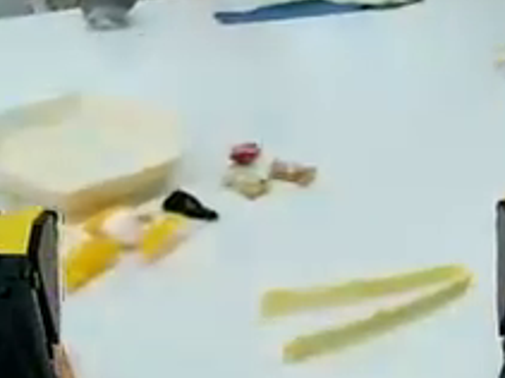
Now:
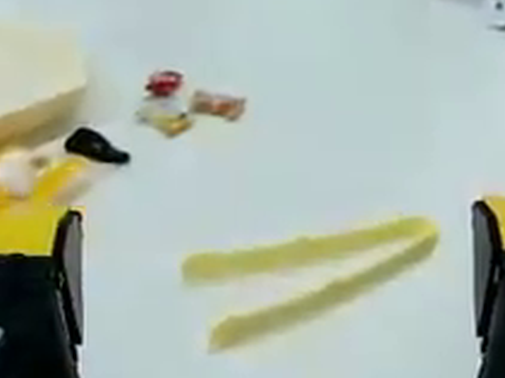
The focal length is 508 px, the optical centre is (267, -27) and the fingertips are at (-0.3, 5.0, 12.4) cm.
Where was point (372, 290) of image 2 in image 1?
[413, 321]
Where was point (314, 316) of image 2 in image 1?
[363, 342]
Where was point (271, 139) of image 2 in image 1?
[340, 201]
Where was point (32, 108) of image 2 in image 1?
[138, 174]
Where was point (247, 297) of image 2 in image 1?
[311, 327]
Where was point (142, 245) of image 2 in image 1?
[227, 286]
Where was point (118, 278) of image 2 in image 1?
[209, 311]
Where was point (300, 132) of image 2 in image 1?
[362, 196]
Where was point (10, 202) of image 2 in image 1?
[119, 250]
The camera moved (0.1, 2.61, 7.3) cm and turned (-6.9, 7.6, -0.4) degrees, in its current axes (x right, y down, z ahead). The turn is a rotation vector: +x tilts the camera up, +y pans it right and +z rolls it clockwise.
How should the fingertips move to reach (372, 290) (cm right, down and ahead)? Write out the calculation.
In image 1: (413, 321)
Lens distortion: too large to triangulate
Depth ≈ 21.8 cm
Right of the camera ≈ 5.3 cm
Down from the camera ≈ 16.1 cm
Offset = (right, down, depth) − fingertips = (5.3, 16.1, 21.8) − (-0.3, 5.0, 12.4) = (5.6, 11.1, 9.4) cm
Between the fingers? no
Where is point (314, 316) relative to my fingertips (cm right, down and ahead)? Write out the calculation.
In image 1: (363, 342)
Lens distortion: too large to triangulate
Depth ≈ 20.2 cm
Right of the camera ≈ 2.2 cm
Down from the camera ≈ 16.4 cm
Offset = (right, down, depth) − fingertips = (2.2, 16.4, 20.2) − (-0.3, 5.0, 12.4) = (2.5, 11.4, 7.8) cm
Between the fingers? no
